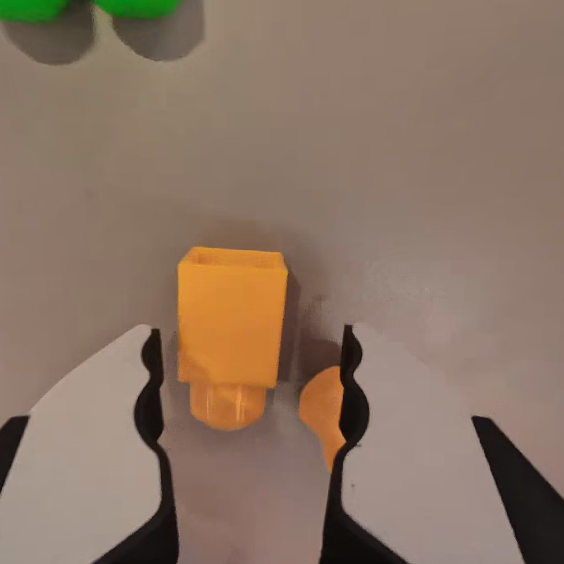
Q1. Judging from the image, how far is pixel <453, 259> from pixel <478, 57>, in cm? Tell me briefly.
A1. About 6.0 centimeters apart.

Q2. In this picture, how far from the camera is pixel <173, 116>, in cm? Tell me briefly.
A2. Estimated at 15.2 centimeters.

Q3. Of pixel <478, 57> and pixel <212, 284>, which sits deeper in the scene? Tell me briefly.
A3. It's pixel <478, 57>.

Q4. What is the depth value of pixel <453, 259>, in cm? Tell me briefly.
A4. It's 16.7 centimeters away.

Q5. How far do you reckon pixel <199, 189> is from pixel <473, 191>, in cm? Tell me briefly.
A5. Approximately 9.1 centimeters.

Q6. Measure how far pixel <212, 284> and pixel <542, 462> are from each other. Give it in cm. Tell me briefly.
A6. That's roughly 16.0 centimeters.

Q7. For this image, determine the depth of pixel <473, 191>. Give it in cm. Tell me briefly.
A7. Roughly 16.3 centimeters from the viewpoint.

Q8. Which of the two, pixel <199, 189> or pixel <542, 462>, is further from the camera? Tell me briefly.
A8. My answer is pixel <542, 462>.

